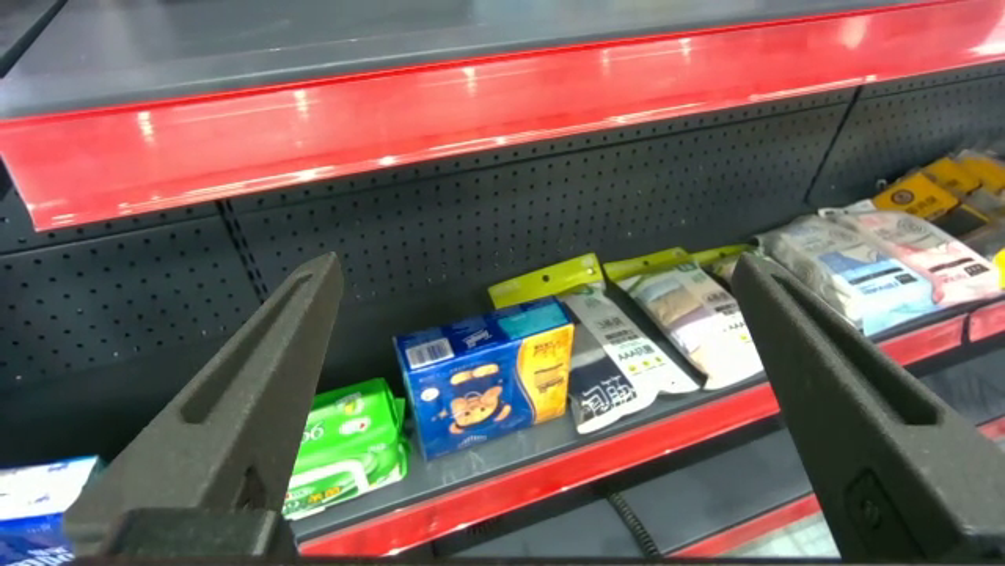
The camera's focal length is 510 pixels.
- the blue box at x=487, y=363 width (real): 15.9 cm
- viewer distance to the green pack: 44.2 cm
- lens-to-blue box at x=487, y=363 distance: 46.5 cm
